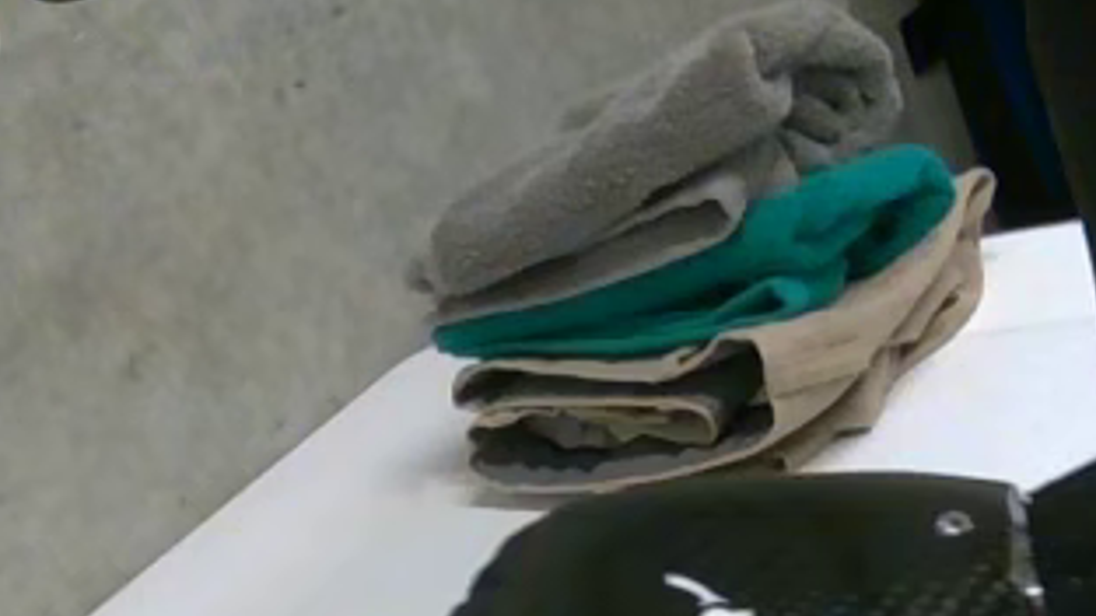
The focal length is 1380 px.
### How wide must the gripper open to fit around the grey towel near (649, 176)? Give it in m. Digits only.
0.075

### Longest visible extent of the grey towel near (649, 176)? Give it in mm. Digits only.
236

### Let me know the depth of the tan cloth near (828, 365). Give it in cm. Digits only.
56.5

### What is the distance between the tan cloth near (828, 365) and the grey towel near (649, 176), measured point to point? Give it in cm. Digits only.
10.7

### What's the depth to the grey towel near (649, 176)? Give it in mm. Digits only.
574

